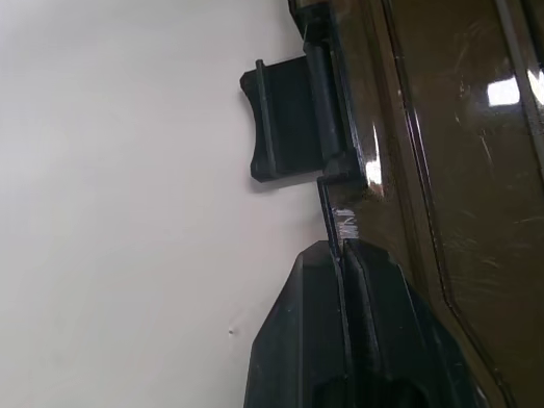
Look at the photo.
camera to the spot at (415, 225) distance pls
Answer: 10.3 centimeters
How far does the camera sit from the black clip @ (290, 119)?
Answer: 11.9 centimeters
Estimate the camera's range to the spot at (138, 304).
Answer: 13.0 centimeters
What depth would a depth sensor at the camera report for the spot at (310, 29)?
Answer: 11.8 centimeters
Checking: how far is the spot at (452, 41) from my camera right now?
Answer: 11.3 centimeters
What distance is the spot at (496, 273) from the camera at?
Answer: 9.7 centimeters
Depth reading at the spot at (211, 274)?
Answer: 12.4 centimeters
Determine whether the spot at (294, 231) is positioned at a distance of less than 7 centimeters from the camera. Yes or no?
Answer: no
